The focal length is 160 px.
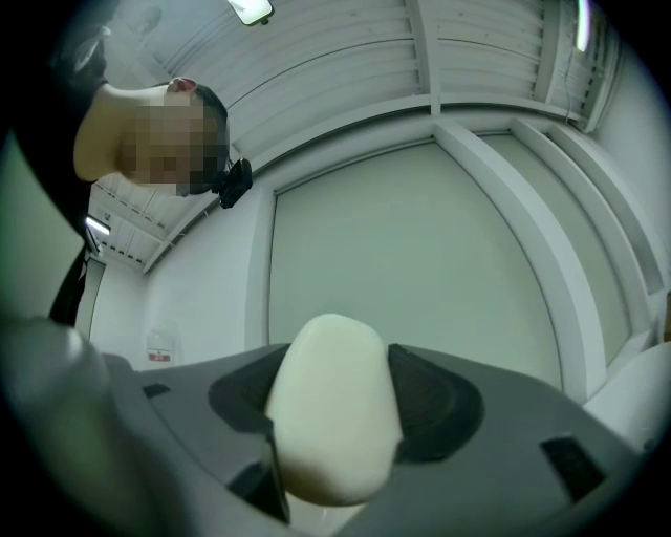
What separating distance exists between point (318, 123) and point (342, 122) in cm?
20.7

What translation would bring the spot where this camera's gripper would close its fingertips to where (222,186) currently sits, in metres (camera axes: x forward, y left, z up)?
(0.160, 0.233, 0.220)

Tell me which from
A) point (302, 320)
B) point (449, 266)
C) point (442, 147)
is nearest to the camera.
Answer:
point (449, 266)

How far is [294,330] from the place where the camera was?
0.829m

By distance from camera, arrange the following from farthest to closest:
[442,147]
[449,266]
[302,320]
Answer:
[442,147], [302,320], [449,266]

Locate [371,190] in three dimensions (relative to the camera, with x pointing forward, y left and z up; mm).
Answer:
(1080, -244, 557)

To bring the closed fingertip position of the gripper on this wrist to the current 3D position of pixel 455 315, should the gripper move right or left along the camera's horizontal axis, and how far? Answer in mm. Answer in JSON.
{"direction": "right", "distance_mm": 538}

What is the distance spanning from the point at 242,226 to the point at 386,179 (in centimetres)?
117.9

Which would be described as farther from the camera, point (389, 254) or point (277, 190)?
point (277, 190)

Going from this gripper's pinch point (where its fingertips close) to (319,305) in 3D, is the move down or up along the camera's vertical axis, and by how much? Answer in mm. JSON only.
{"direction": "down", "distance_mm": 161}

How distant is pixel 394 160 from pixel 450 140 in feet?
1.663

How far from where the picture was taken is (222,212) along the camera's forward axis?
4.696ft

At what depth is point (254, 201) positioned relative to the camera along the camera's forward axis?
4.058 ft

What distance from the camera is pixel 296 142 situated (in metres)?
1.178

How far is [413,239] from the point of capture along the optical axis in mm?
824

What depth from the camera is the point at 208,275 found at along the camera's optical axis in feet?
3.553

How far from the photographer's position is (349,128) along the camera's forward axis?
1247 millimetres

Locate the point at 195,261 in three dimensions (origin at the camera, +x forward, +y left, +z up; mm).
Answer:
(1281, 1437, 49)

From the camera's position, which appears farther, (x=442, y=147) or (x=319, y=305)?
(x=442, y=147)

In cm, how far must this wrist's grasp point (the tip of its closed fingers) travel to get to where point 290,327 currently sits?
83.5

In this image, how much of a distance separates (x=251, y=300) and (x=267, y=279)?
216 mm

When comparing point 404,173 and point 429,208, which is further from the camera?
point 404,173

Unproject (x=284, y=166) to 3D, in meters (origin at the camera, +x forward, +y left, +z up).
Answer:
(1.314, 0.507, 0.950)

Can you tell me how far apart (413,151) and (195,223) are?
269.9 centimetres

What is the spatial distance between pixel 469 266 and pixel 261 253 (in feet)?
4.176

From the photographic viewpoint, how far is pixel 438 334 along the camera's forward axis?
0.602 metres

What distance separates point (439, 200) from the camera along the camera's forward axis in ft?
2.842
